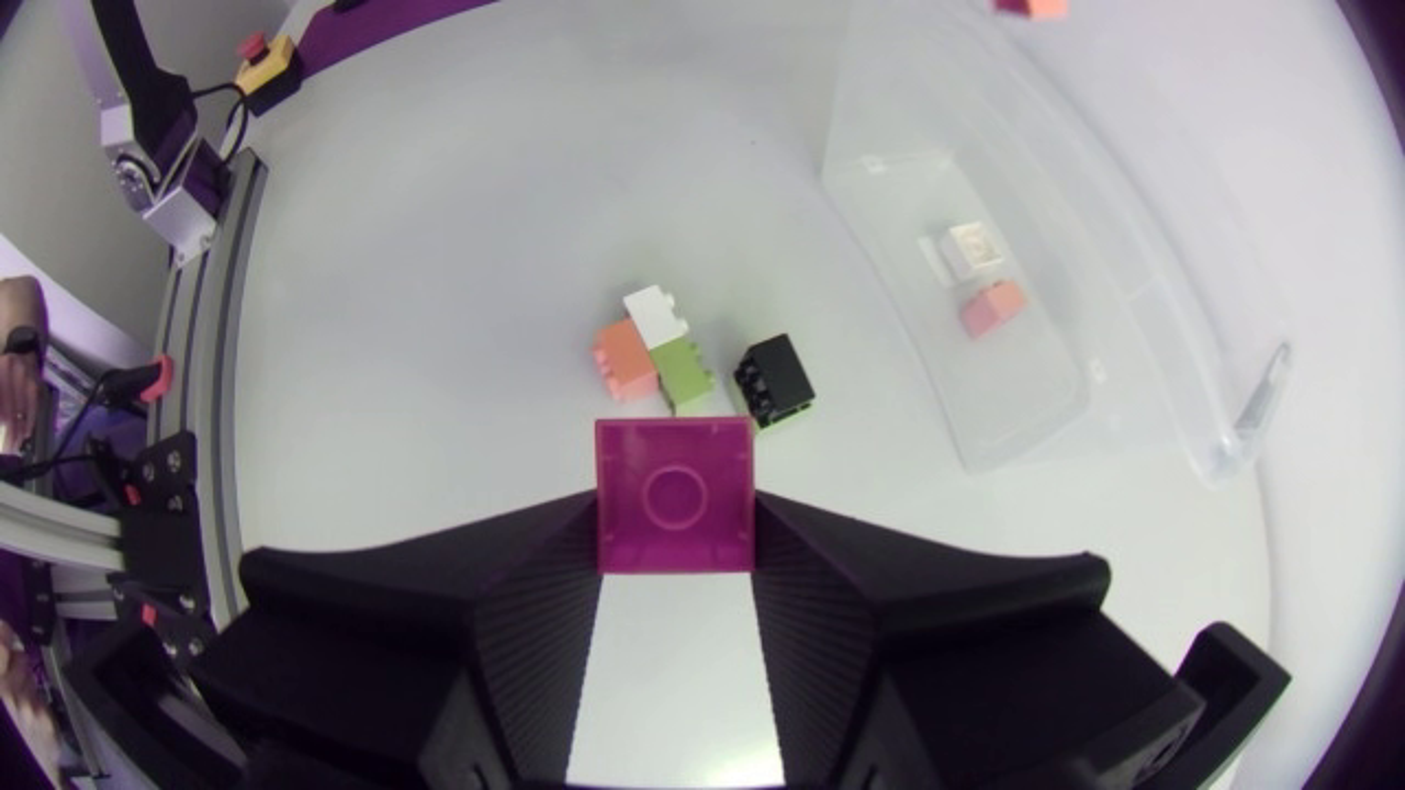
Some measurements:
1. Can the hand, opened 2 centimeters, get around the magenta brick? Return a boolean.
False
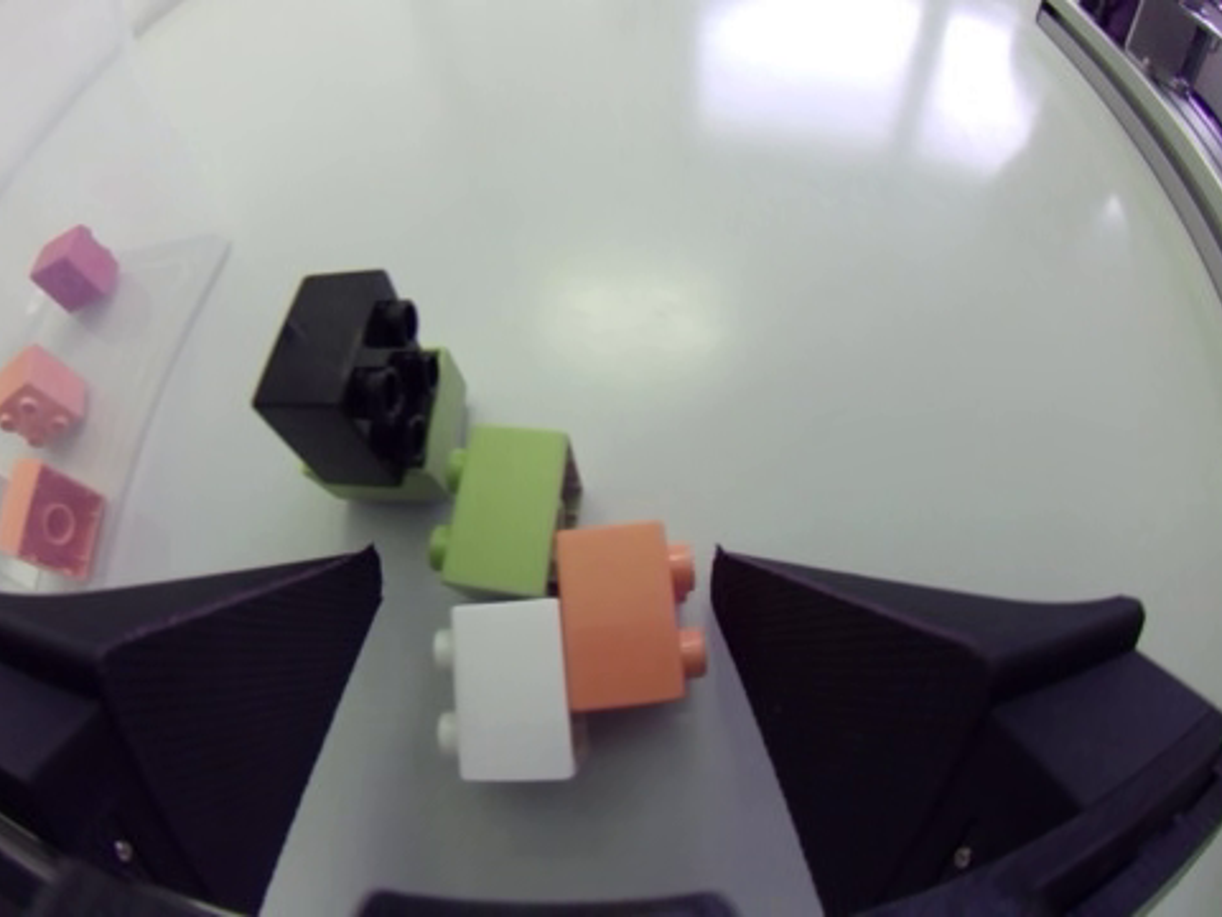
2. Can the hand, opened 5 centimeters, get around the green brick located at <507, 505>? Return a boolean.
True
